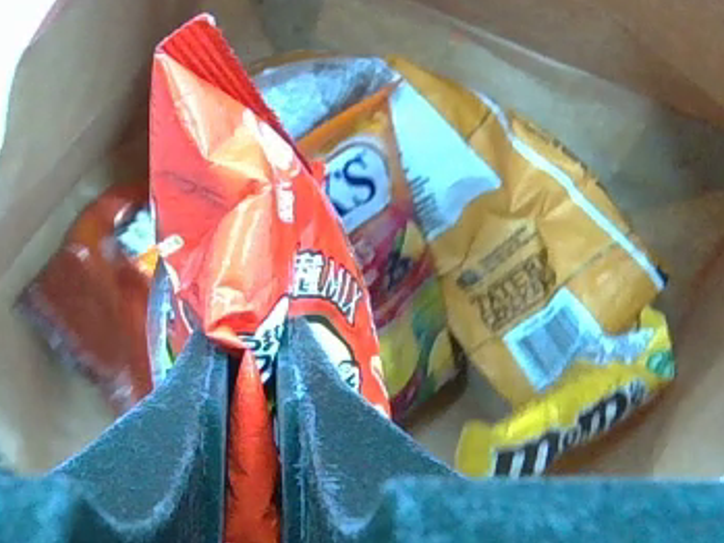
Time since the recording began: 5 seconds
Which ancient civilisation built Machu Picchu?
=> Machu Picchu was built by the Inca in the fifteenth century.
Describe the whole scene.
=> The view looks down into a brown paper bag holding several snack packets in red, orange and yellow. Two dark gripper fingers pinch a red packet in the foreground. A yellow M&M's packet and an orange packet with a barcode lie to the right.
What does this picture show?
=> A gripper is holding a shiny red snack packet above several other colourful packets in a brown paper bag.
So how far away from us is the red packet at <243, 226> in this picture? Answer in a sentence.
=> I'd estimate 12.6 centimetres.
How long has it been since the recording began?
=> It has been 5 seconds since the recording began.
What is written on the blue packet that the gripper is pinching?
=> The packet in the gripper is red, not blue, and the word MIX can be read on it.
